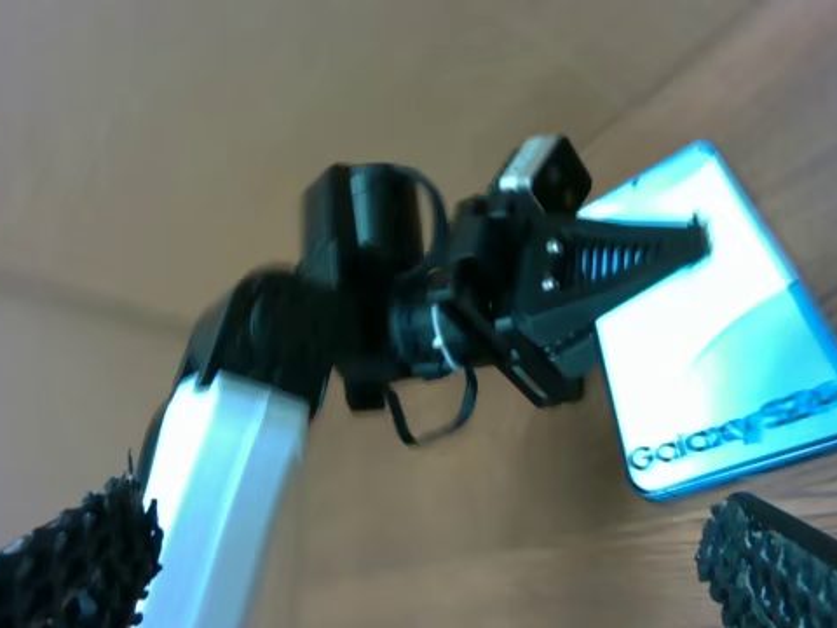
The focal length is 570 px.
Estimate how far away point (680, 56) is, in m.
0.505
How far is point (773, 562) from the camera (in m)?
0.080
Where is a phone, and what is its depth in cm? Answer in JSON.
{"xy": [741, 393], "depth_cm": 17.6}
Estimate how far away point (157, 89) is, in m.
0.496
